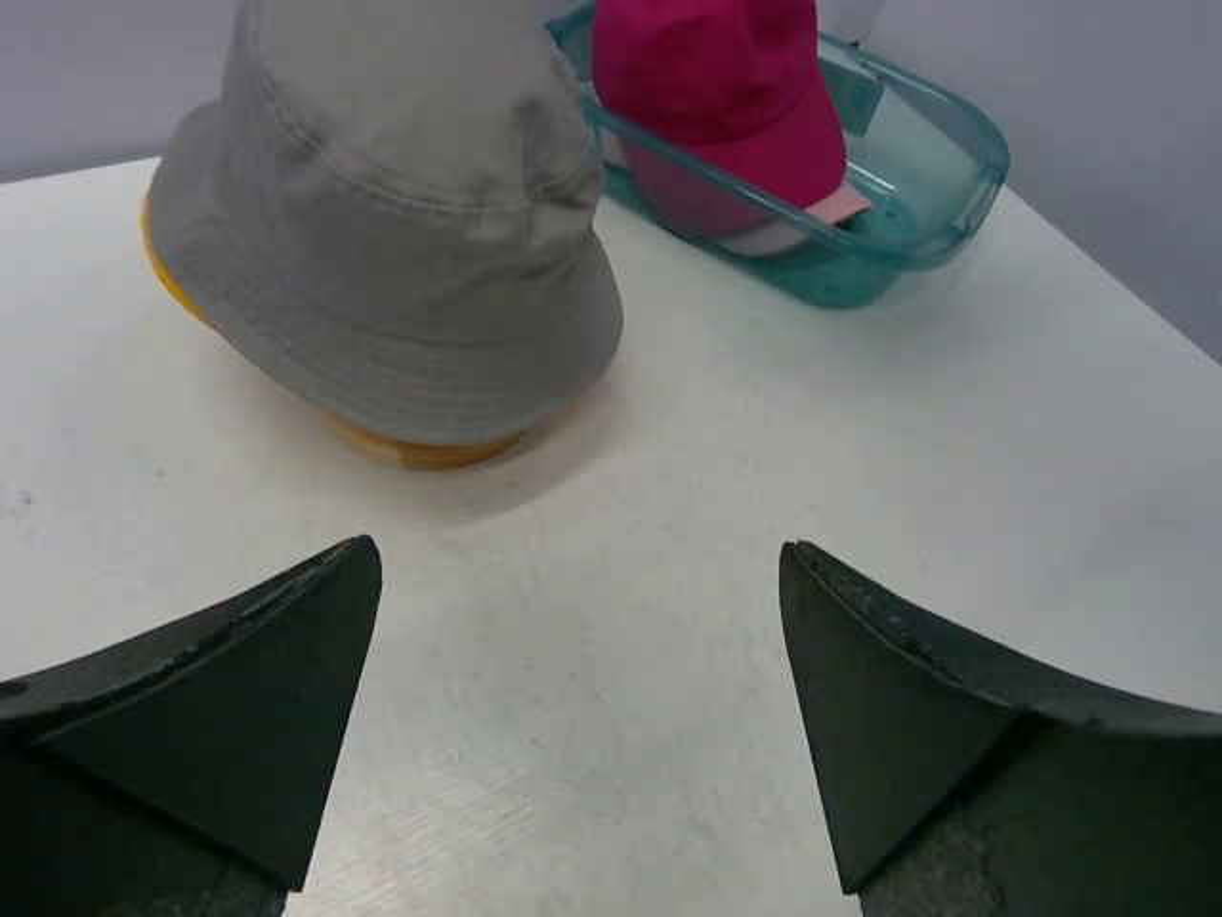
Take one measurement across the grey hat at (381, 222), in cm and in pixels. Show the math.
Physical size ≈ 21.1 cm
Edge pixels: (147, 222), (590, 222)
Size in the image = 590 - 147 = 443 px
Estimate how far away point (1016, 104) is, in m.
0.735
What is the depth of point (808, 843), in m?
0.363
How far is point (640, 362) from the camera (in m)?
0.523
